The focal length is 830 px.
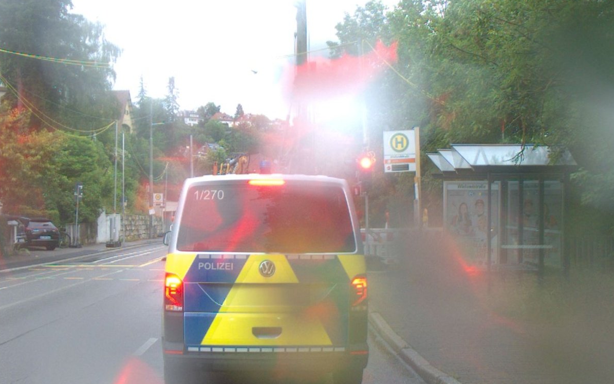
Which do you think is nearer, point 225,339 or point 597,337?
point 225,339

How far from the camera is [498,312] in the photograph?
1318cm

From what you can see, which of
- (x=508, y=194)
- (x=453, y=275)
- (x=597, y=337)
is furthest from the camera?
(x=453, y=275)

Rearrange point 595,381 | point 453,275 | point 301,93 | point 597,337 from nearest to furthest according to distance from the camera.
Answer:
point 595,381 < point 597,337 < point 453,275 < point 301,93

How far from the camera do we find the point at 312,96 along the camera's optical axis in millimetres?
58321

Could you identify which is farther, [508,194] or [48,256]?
[48,256]

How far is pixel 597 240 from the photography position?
2308 cm

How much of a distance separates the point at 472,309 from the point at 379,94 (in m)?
22.5

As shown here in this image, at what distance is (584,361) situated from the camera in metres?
9.03

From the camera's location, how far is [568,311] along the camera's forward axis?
1215cm

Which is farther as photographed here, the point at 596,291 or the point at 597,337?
the point at 596,291

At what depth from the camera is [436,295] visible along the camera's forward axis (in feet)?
52.4

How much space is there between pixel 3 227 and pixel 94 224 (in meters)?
14.4

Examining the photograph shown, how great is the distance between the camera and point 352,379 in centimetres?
721

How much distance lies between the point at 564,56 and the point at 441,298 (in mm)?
4572

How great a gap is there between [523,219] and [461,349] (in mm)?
8518

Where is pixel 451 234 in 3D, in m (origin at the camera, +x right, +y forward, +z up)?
(3.33, 19.39, -0.94)

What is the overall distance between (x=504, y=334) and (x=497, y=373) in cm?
295

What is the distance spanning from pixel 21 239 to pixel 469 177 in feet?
69.4

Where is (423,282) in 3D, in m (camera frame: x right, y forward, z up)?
(2.59, 18.67, -1.93)

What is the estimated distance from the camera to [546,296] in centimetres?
1289

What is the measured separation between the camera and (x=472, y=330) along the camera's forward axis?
11339mm

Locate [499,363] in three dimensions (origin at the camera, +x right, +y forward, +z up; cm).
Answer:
(200, 876, -170)
